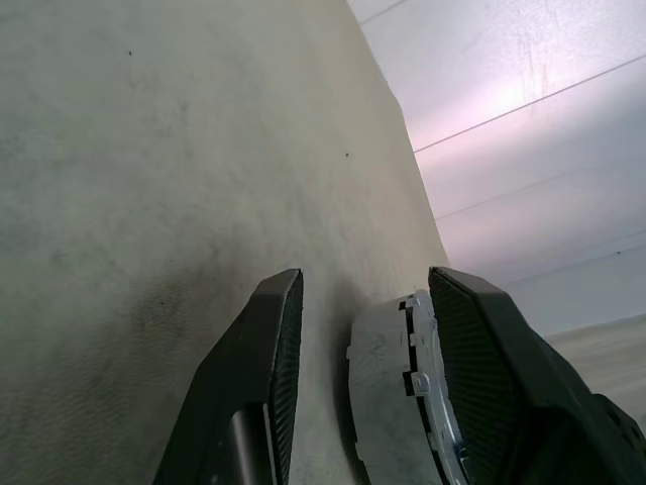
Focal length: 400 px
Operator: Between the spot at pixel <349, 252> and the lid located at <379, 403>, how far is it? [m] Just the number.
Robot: 0.096
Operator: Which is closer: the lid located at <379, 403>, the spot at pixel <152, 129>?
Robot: spot at pixel <152, 129>
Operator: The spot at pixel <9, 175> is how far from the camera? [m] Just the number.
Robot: 0.069
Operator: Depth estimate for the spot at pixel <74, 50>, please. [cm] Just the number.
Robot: 9.0
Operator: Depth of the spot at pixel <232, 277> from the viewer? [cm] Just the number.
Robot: 11.7
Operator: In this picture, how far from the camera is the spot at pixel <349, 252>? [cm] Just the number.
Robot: 22.6
